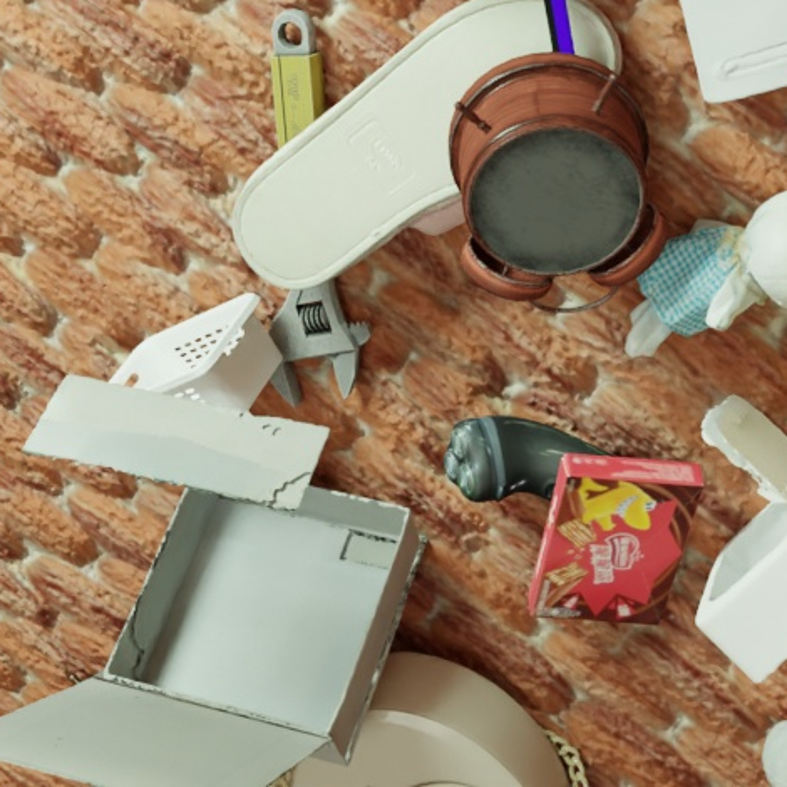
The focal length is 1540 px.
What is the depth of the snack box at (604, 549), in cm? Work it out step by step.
Edges: (635, 457), (595, 620)
Real size ≈ 10.7 cm
Size in the image = sqrt((635 - 595)^2 + (620 - 457)^2) = 168 px
Depth = focal length * real size / size in the image = 1540 * 10.7 / 168 = 98.1 cm
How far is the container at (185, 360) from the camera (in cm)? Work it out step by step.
Edges: (114, 385), (261, 319)
Real size ≈ 10.7 cm
Size in the image = sqrt((261 - 114)^2 + (385 - 319)^2) = 161 px
Depth = focal length * real size / size in the image = 1540 * 10.7 / 161 = 102.3 cm
